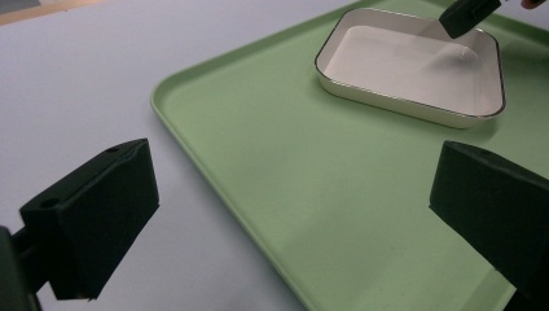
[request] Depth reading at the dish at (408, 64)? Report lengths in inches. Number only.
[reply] 11.0
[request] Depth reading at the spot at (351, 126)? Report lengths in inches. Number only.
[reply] 8.9
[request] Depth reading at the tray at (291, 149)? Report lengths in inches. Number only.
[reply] 8.2
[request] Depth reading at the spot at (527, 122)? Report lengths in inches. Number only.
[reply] 9.1
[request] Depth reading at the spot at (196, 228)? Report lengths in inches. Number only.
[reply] 6.7
